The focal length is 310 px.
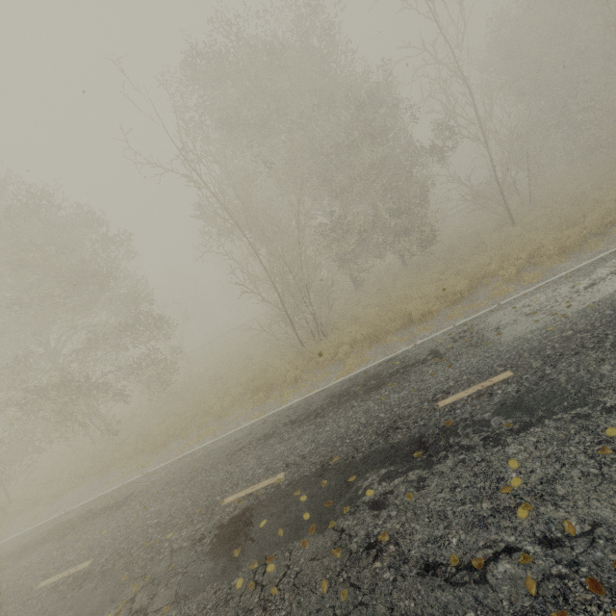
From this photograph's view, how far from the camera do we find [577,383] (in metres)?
4.92

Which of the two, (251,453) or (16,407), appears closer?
(251,453)

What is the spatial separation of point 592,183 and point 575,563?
21547mm

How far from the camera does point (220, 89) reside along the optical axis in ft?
54.2

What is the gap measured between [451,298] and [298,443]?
7.76m

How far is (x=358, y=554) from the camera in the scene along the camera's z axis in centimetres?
412

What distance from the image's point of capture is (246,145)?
15.6m

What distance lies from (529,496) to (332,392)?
5794mm

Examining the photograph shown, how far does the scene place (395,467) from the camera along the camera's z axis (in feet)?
17.0

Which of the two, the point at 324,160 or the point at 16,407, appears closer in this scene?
the point at 16,407

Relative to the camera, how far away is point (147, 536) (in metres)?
6.81

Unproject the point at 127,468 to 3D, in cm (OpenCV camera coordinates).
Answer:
(-732, 650, 1250)

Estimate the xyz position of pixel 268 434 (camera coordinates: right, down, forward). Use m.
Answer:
(-1.12, 3.54, 8.62)

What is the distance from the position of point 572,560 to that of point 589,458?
1321 millimetres

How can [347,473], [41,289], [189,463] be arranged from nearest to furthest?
[347,473] → [189,463] → [41,289]

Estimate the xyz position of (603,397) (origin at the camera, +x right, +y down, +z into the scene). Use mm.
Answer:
(4279, 1301, 4453)

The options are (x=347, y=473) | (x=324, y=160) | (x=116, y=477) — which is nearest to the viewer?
(x=347, y=473)

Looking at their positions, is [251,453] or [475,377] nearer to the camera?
[475,377]

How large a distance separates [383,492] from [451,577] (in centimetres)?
149

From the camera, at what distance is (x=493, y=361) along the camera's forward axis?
6555 mm

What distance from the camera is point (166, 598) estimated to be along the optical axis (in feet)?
16.4

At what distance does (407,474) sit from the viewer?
4.91 m
